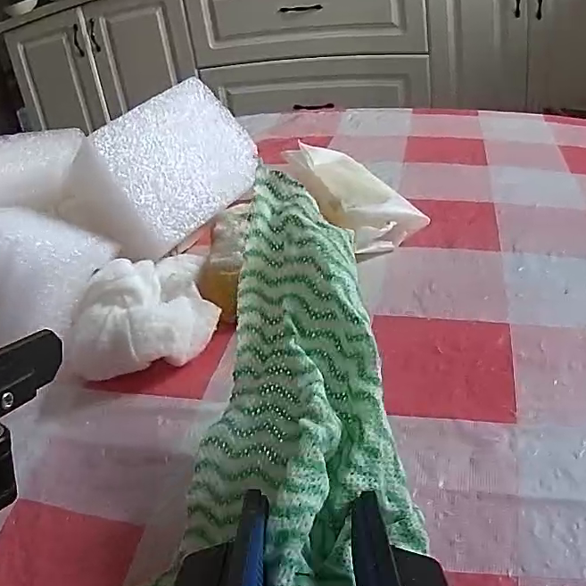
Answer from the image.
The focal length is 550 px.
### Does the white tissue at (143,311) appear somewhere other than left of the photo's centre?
no

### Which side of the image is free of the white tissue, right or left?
right

